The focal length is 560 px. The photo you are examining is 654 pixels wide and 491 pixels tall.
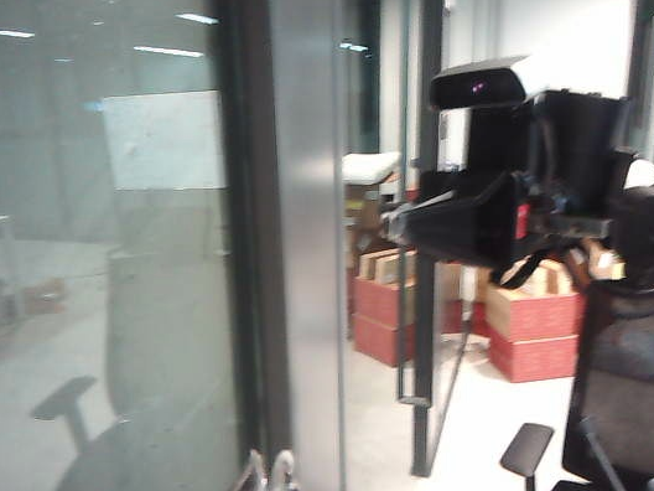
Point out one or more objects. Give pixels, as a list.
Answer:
- grey frame bar [306, 205]

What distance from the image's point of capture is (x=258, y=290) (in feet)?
2.540

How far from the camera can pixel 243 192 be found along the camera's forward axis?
738 millimetres

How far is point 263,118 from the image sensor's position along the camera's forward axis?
70.5cm

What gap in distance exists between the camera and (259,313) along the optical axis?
0.781 meters

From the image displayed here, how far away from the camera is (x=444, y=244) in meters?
0.346

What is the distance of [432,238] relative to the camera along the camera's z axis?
0.344 meters

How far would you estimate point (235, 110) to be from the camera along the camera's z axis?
0.718 meters

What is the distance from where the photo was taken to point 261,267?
76.2 centimetres
